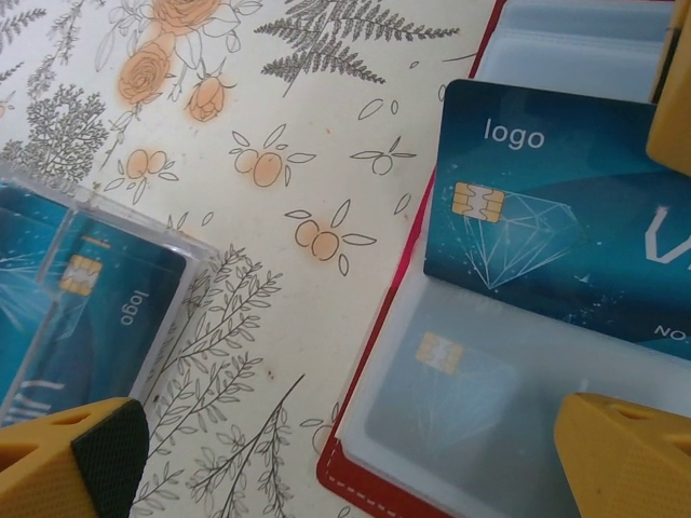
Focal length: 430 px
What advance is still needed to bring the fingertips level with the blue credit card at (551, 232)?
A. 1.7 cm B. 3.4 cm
A. 1.7 cm
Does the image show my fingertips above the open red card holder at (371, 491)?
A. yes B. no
A. yes
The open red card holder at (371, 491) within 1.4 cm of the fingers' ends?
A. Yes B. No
B. No
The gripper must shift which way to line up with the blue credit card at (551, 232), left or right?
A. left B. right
B. right
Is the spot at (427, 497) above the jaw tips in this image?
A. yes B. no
B. no
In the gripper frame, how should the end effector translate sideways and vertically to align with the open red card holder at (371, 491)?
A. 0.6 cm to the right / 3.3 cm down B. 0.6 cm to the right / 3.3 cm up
A. 0.6 cm to the right / 3.3 cm down
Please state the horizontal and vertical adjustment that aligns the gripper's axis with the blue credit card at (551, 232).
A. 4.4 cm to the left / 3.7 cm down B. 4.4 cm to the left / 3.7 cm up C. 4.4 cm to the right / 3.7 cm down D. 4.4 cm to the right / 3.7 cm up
D. 4.4 cm to the right / 3.7 cm up
